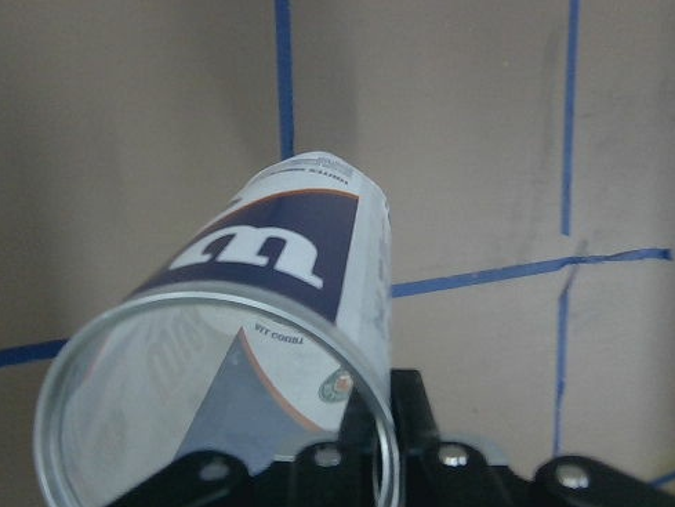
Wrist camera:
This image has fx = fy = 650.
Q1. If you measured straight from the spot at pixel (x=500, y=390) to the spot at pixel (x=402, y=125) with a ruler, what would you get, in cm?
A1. The distance is about 23.5 cm.

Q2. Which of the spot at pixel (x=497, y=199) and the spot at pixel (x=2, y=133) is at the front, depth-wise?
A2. Going with the spot at pixel (x=2, y=133).

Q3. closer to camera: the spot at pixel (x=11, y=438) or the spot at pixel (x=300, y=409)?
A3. the spot at pixel (x=300, y=409)

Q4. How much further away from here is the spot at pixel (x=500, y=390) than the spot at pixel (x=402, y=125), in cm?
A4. The spot at pixel (x=500, y=390) is farther by 8.8 cm.

